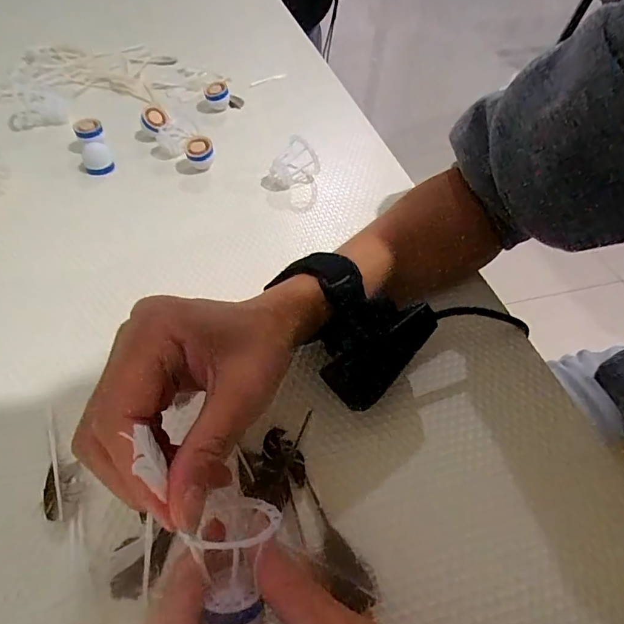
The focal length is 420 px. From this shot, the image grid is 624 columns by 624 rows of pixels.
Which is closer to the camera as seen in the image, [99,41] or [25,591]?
[25,591]

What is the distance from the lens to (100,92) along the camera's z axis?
1.632 ft

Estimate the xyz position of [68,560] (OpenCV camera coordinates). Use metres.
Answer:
(-0.120, 0.122, 0.199)

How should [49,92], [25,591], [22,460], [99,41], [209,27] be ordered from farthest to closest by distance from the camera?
[209,27] > [99,41] > [49,92] > [22,460] > [25,591]

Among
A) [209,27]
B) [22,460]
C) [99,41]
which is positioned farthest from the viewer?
[209,27]

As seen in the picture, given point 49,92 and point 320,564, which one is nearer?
point 320,564

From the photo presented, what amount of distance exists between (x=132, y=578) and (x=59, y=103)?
1.637 ft

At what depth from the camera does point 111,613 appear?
0.187 m

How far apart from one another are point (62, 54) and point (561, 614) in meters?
0.725

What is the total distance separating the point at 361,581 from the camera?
0.196 metres

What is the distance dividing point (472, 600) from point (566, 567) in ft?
0.172

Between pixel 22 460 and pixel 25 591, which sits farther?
pixel 22 460

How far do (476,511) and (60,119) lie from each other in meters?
0.532

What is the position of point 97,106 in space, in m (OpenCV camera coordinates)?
(-0.251, -0.238, 0.480)

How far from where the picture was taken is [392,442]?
0.822ft

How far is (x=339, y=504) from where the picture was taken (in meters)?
0.223

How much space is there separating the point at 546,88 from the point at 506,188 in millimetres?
57

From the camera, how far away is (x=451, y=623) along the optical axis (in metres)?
0.197

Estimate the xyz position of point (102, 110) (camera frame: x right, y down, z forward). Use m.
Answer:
(-0.244, -0.232, 0.478)

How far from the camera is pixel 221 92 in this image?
1.522 feet

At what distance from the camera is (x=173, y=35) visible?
42.03 inches

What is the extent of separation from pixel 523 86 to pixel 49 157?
41.1 cm

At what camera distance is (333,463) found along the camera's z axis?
23.8cm
